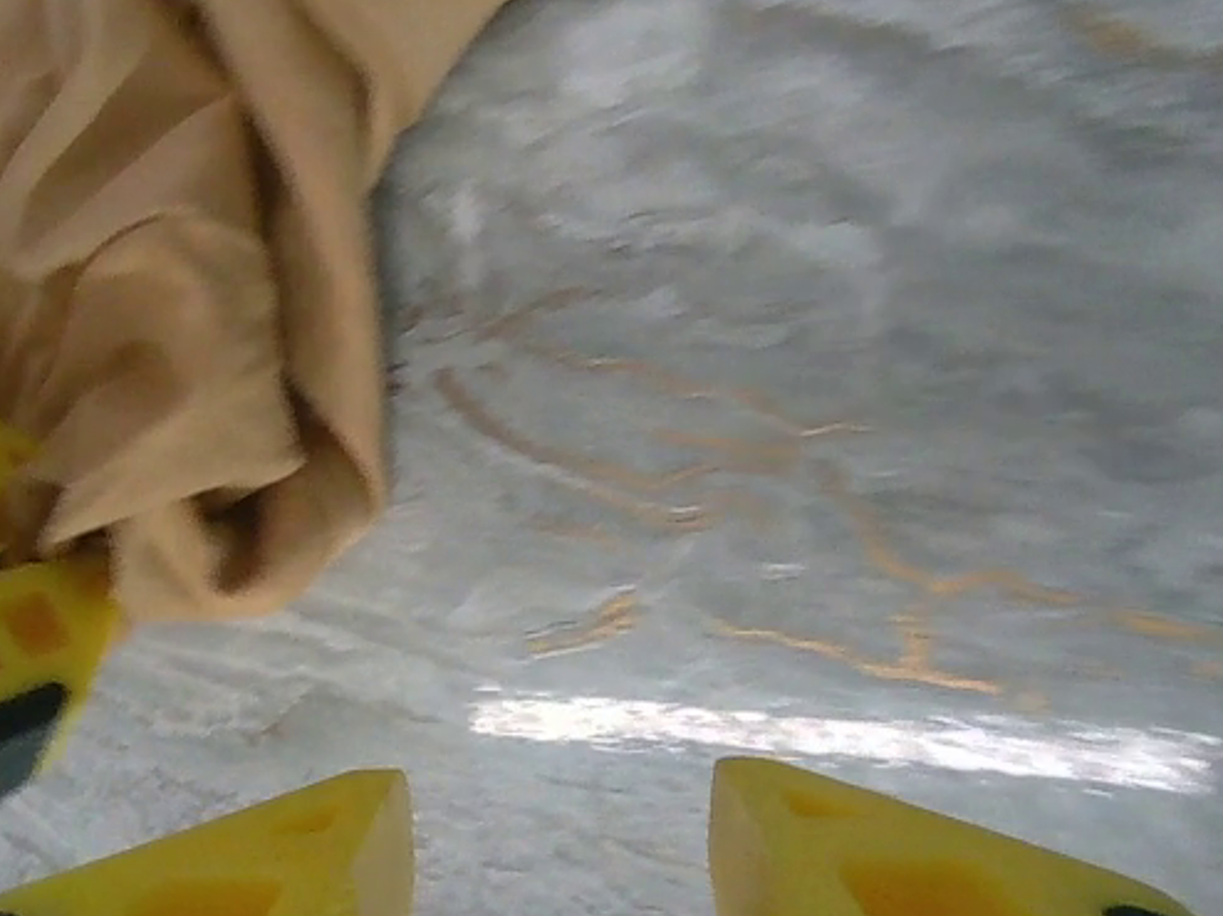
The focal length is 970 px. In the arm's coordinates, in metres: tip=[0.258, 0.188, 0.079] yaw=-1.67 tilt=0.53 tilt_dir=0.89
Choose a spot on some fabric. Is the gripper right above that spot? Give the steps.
Fabric: at (87, 95)
Spot straight below the gripper: (743, 605)
Error right in the picture ~ -0.091 m
Error up in the picture ~ 0.080 m
Picture right, in the arm's axes = (cos(yaw), sin(yaw)) = (cos(-1.67), sin(-1.67)) = (-0.099, -0.995)
Picture up, in the arm's axes = (-sin(yaw), cos(yaw)) = (0.995, -0.099)
Move = error right * picture right + error up * picture up = -0.091 * (-0.099, -0.995) + 0.080 * (0.995, -0.099) = (0.089, 0.083) m
Target = tip + move = (0.258, 0.188) + (0.089, 0.083) = (0.347, 0.271) m
Length of the move = sqrt(0.089**2 + 0.083**2) = 0.122 m
Lined up (within 0.02 m)? 0.122 >= 0.02, so no
